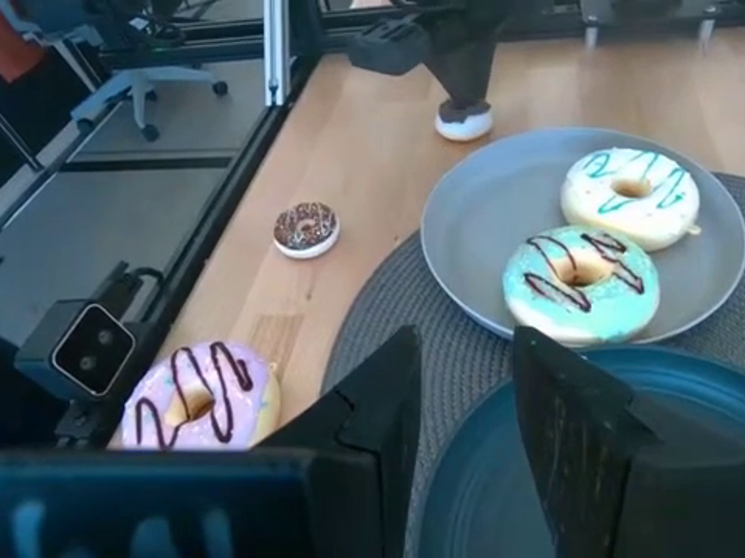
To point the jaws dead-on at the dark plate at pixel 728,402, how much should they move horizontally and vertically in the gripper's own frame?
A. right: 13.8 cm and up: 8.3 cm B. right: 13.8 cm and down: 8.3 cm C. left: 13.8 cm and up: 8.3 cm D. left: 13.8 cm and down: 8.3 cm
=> B. right: 13.8 cm and down: 8.3 cm
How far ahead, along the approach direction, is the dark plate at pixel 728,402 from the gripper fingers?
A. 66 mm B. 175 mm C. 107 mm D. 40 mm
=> C. 107 mm
